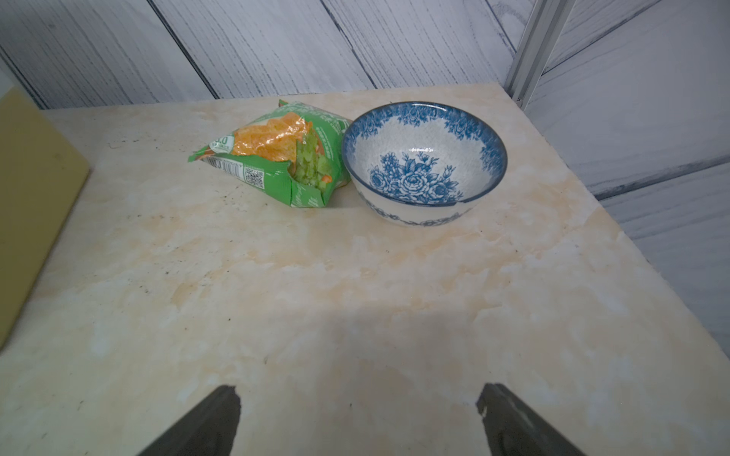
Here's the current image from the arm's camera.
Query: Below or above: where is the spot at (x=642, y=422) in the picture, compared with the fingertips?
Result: below
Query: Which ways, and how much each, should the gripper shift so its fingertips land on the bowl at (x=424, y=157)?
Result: right: 0.055 m; up: 0.049 m; forward: 0.176 m
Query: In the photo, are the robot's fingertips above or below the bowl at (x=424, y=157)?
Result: below
